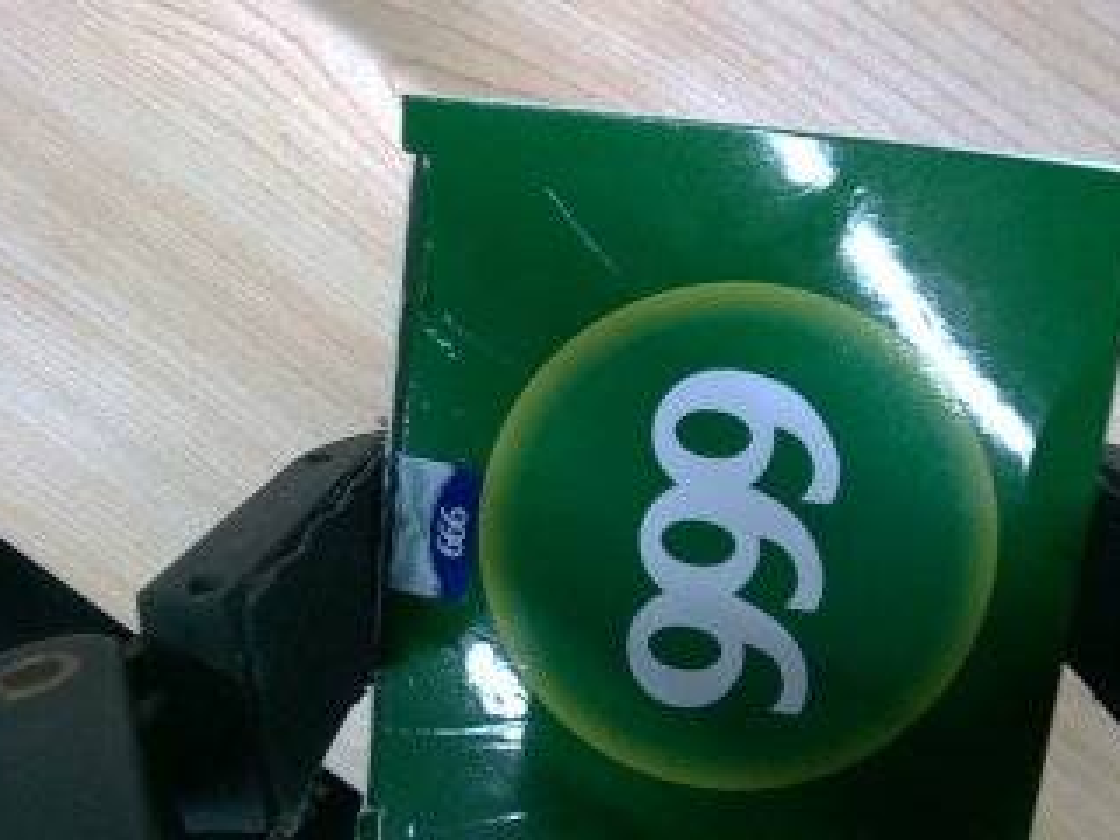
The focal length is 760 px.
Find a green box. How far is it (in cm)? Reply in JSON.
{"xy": [764, 337], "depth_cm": 6.8}
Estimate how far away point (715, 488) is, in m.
0.070
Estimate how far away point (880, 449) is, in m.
0.069
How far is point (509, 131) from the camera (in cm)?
7.0
